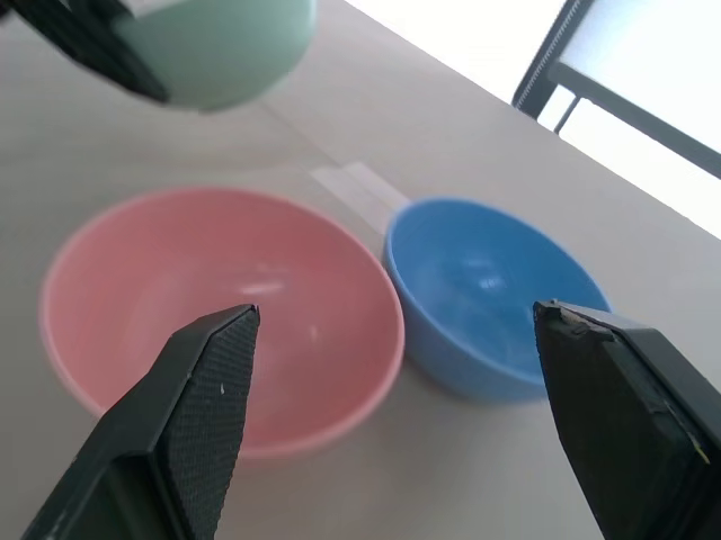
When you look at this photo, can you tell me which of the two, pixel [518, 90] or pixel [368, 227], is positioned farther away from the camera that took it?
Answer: pixel [518, 90]
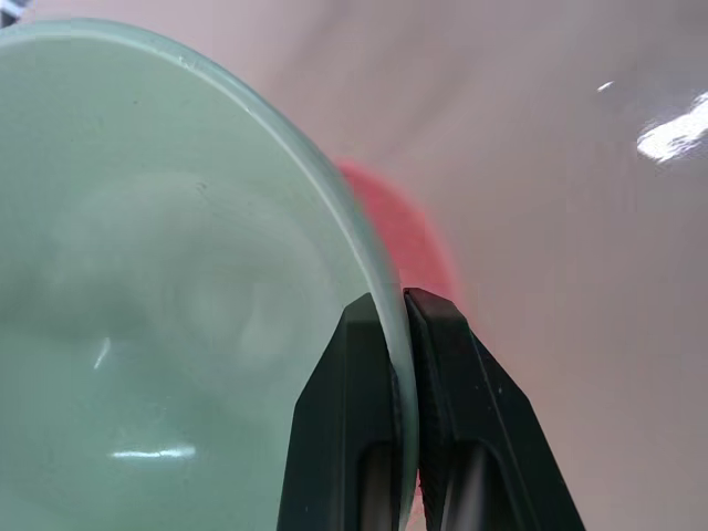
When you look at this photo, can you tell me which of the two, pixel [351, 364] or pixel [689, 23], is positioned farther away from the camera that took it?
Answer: pixel [689, 23]
